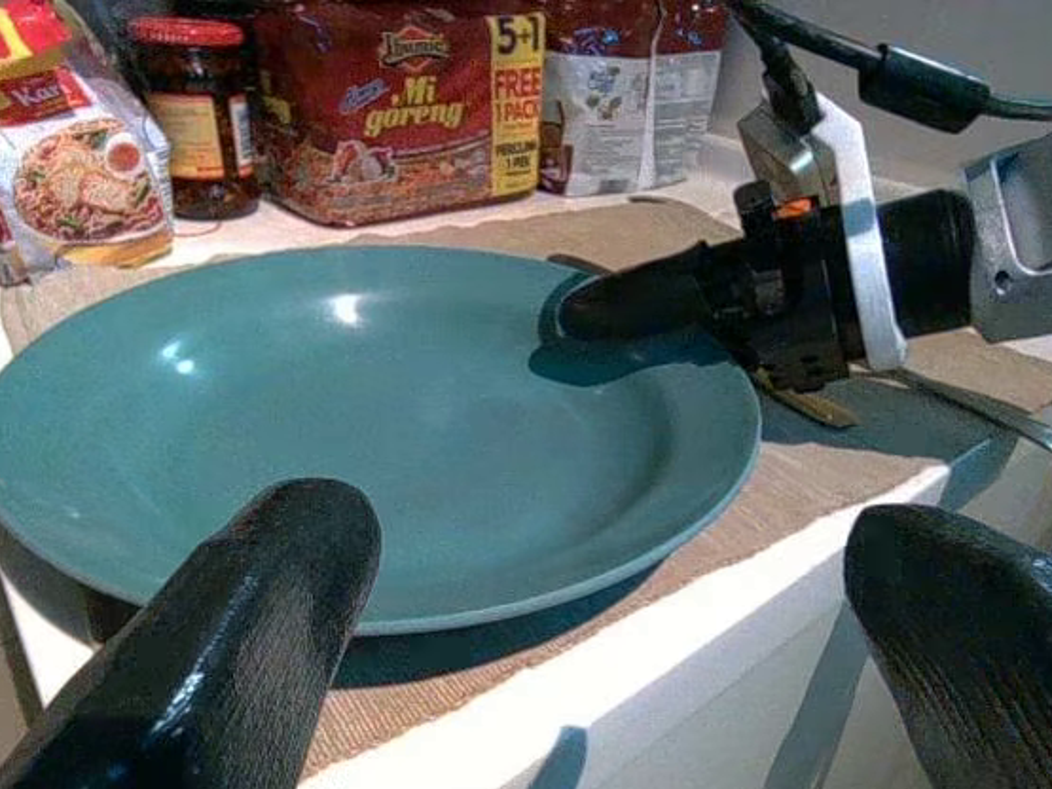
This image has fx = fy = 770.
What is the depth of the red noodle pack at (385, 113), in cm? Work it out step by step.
True size ≈ 18.4 cm
Opposite edges: (254, 113), (539, 113)
Apparent size = 539 - 254 = 285 px
Distance from the camera = focal length * true size / apparent size = 770 * 18.4 / 285 = 49.7 cm
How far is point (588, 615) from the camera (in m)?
0.204
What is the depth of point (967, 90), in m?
0.205
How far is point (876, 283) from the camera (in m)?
0.245
